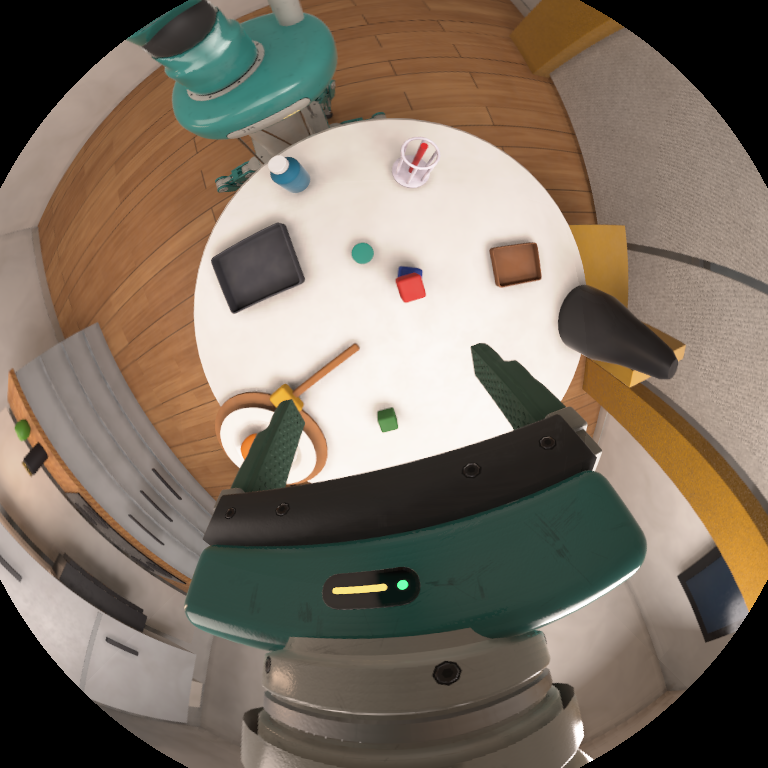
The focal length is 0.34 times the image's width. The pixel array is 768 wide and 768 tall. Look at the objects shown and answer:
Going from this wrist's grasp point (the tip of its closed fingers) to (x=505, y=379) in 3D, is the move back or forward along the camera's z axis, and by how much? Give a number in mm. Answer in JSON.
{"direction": "back", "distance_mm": 48}

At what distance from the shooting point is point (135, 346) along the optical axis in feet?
3.994

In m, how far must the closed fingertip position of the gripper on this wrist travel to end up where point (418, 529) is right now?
0.108

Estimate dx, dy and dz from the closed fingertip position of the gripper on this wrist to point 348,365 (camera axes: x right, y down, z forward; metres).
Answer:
(-0.082, -0.045, 0.451)

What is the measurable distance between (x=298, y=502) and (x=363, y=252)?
1.634ft

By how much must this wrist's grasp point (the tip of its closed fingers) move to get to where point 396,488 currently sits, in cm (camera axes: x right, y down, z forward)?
(0.4, 2.3, -9.4)

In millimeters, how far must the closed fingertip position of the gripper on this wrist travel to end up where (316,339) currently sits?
455

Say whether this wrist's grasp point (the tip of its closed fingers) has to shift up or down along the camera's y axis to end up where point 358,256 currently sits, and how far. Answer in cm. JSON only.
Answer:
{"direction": "up", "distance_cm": 25.4}

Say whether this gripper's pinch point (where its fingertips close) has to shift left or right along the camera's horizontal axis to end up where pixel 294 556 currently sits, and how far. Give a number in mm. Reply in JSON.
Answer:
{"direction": "left", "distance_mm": 19}

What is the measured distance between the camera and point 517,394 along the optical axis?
0.306 ft

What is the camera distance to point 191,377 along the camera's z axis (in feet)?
4.480

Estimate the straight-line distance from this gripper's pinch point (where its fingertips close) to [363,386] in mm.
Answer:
483

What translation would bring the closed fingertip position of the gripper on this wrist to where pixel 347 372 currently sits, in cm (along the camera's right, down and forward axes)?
(-8.6, -2.9, 46.0)

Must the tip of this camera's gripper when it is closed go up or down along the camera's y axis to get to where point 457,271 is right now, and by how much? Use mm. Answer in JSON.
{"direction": "up", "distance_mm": 243}

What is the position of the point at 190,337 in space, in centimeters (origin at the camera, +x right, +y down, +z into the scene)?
(-116.0, -27.9, 124.0)

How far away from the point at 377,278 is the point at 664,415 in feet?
5.068

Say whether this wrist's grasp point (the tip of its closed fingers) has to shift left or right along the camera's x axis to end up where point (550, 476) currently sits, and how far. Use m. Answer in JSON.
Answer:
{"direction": "right", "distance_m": 0.037}

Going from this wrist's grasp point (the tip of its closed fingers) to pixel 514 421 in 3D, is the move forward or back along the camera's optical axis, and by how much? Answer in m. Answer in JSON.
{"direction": "back", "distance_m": 0.054}

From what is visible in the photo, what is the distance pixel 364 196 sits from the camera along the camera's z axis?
424mm

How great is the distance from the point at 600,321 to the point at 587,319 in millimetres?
36
